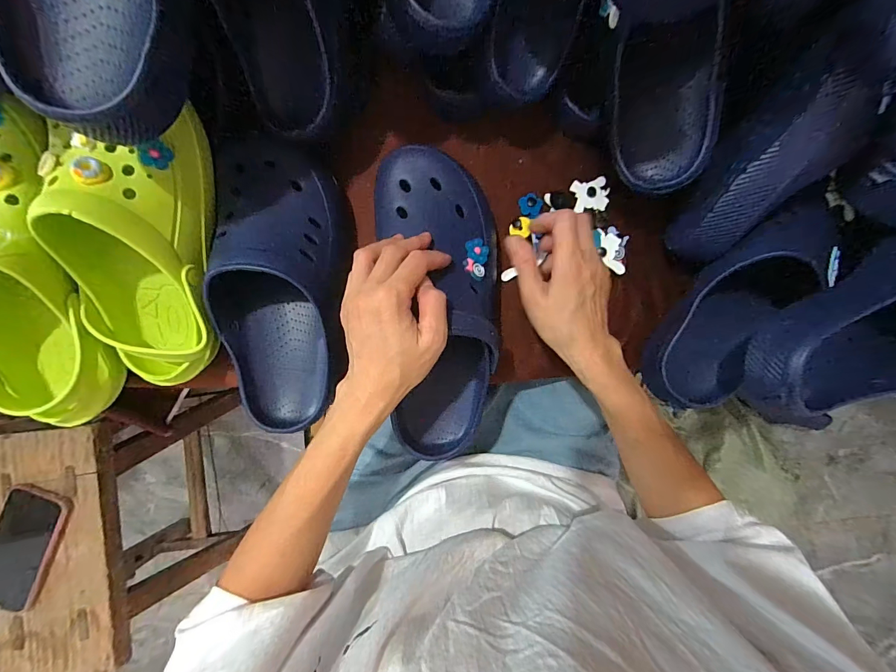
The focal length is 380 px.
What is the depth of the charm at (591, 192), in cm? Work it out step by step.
Edge pixels: (568, 190), (609, 190)
Actual size ~ 4.4 cm
Apparent size = 609 - 568 = 41 px
Depth = focal length * actual size / apparent size = 380 * 4.4 / 41 = 40.8 cm
